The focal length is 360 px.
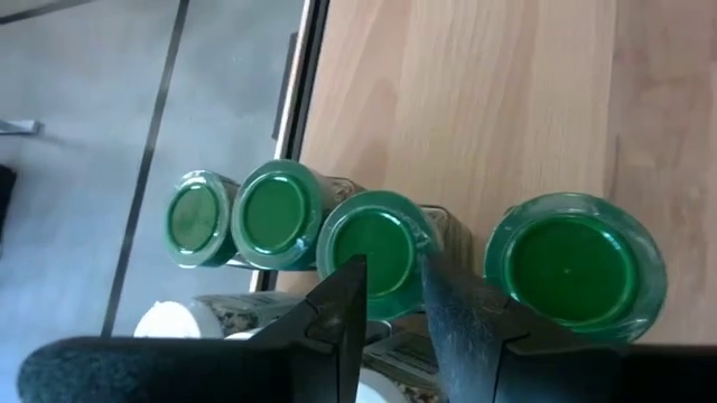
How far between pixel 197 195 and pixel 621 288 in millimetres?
157

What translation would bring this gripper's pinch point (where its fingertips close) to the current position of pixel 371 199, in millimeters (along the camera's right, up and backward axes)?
(-7, 21, -15)

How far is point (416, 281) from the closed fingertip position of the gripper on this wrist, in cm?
1.2

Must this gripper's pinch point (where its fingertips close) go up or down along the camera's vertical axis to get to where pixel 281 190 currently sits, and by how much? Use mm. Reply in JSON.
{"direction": "up", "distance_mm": 24}

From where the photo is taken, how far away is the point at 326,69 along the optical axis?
28.1cm

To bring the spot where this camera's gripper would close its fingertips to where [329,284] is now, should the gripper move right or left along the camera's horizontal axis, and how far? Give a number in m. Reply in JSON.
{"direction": "left", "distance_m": 0.017}

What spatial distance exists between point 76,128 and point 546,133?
252.0cm

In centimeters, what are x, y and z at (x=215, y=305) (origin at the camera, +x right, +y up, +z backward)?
(-6.7, -4.6, -16.6)

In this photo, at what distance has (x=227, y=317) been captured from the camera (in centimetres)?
16.1

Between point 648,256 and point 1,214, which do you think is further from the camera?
point 1,214

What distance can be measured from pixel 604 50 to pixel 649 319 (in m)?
0.173

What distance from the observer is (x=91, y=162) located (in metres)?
1.897

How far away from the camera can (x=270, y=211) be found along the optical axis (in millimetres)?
143

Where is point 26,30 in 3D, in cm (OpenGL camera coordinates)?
(-233.4, 121.0, -251.0)

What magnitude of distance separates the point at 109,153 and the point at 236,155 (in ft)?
2.913

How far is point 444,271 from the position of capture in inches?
3.51

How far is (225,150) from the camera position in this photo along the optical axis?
4.871 feet

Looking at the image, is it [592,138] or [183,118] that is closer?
[592,138]

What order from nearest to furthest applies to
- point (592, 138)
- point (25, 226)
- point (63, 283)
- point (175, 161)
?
1. point (592, 138)
2. point (175, 161)
3. point (63, 283)
4. point (25, 226)

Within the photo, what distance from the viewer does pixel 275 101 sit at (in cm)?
141.7

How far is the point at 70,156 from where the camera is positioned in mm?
1999

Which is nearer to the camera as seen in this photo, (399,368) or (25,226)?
(399,368)

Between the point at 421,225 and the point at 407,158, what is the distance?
0.128 m

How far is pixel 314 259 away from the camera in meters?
0.139

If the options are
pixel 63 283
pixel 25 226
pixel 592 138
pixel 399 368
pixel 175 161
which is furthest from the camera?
pixel 25 226

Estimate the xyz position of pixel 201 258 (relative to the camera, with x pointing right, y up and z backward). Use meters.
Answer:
(-0.068, -0.023, -0.154)

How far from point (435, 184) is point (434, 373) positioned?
11.7cm
